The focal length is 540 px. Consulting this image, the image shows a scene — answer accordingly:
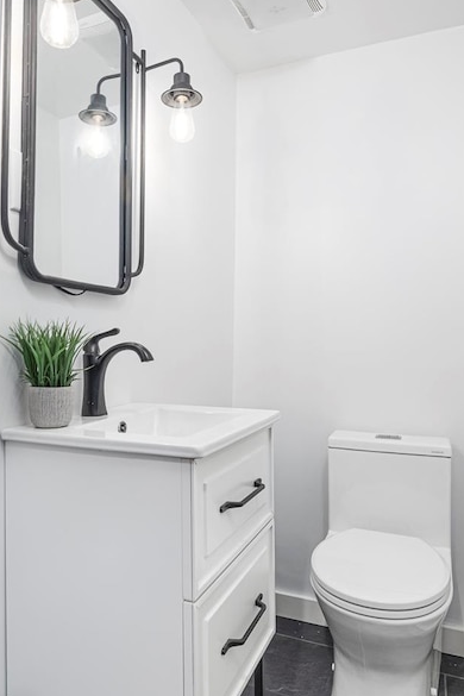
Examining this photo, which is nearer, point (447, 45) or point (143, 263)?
point (143, 263)

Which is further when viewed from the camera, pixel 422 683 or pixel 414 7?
pixel 414 7

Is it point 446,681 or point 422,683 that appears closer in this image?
point 422,683

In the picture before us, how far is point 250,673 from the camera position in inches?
44.8

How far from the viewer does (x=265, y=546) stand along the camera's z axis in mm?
1262

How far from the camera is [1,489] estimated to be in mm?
1047

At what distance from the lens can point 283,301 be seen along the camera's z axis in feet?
7.68

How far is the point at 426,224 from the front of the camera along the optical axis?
2.16 metres

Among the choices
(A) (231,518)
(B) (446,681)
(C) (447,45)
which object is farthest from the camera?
(C) (447,45)

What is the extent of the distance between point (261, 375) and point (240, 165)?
0.91 meters

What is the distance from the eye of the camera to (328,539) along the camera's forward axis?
71.6 inches

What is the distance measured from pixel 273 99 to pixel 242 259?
662 millimetres

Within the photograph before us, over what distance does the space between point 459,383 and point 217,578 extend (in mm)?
1426

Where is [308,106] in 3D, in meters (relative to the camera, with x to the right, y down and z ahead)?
(0.30, -0.96, 2.36)

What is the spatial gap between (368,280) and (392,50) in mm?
856

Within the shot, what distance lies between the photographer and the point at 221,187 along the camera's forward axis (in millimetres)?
2288

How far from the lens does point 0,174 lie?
1.09 meters

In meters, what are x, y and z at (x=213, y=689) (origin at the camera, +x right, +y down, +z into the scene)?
(-0.03, 0.64, 0.94)

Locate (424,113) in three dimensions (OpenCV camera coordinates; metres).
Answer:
(0.71, -0.86, 2.19)

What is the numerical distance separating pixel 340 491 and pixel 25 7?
5.61 feet

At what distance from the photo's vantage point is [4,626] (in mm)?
1027

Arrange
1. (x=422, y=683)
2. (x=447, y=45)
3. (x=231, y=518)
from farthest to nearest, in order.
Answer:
1. (x=447, y=45)
2. (x=422, y=683)
3. (x=231, y=518)

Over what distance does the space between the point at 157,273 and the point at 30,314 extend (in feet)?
2.12
